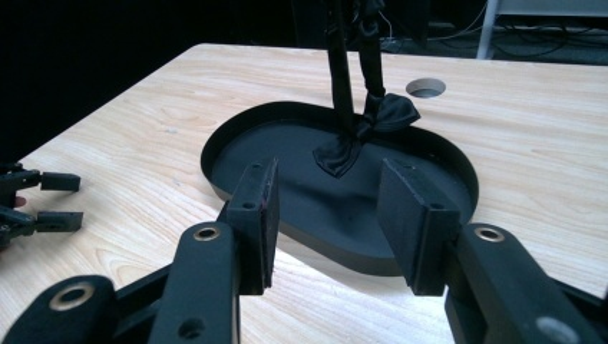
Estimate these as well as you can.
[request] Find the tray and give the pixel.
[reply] (228,144)
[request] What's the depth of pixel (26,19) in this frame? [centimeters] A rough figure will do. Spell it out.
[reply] eighty-seven centimetres
